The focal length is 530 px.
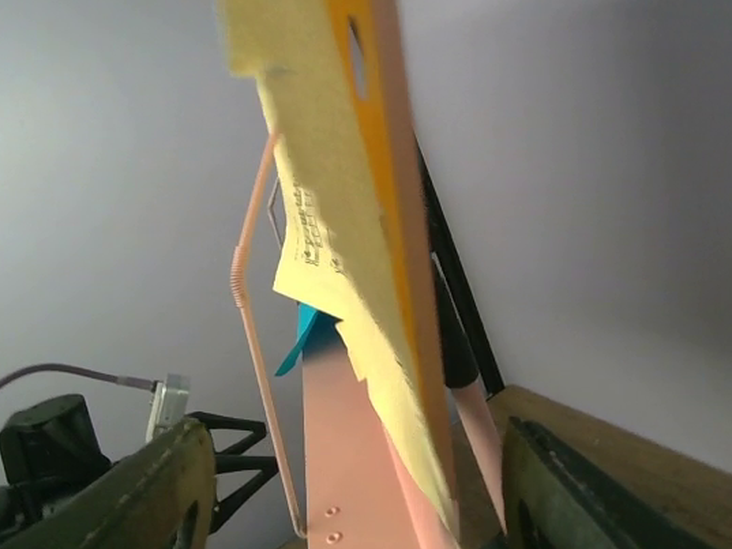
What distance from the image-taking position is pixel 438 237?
0.992 meters

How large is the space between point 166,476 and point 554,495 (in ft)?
0.173

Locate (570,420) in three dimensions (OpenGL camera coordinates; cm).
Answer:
(33.6, -24.0, -88.8)

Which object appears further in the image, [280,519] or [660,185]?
[280,519]

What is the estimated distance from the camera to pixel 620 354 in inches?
29.80

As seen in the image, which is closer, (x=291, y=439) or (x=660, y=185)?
(x=660, y=185)

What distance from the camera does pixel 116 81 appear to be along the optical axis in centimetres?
74.7

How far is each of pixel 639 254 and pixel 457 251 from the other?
15.37 inches

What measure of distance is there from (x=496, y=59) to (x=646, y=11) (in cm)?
21.7

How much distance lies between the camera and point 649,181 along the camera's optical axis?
1.938ft

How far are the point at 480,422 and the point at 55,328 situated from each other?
66.4 centimetres

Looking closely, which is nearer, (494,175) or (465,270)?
(494,175)

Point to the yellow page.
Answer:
(326, 191)

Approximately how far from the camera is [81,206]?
0.747 meters

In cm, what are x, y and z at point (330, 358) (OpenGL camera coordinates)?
(-2.1, -5.0, -31.8)

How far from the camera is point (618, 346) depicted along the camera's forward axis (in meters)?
0.753

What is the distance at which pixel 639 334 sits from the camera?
0.709 m

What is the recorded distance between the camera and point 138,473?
0.238 ft
